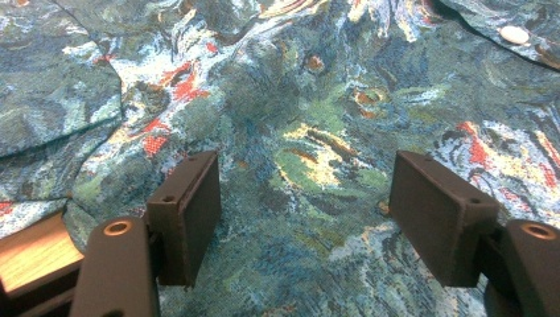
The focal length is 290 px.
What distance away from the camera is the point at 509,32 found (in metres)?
0.145

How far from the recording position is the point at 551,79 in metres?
0.123

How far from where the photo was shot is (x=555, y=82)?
12.3 cm

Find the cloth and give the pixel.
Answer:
(317, 99)

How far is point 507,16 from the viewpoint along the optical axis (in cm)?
15.3

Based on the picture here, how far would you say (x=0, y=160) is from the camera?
0.088 m

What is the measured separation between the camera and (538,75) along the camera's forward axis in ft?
0.409

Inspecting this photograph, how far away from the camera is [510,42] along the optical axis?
14.1cm

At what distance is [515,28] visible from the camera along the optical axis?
14.6cm
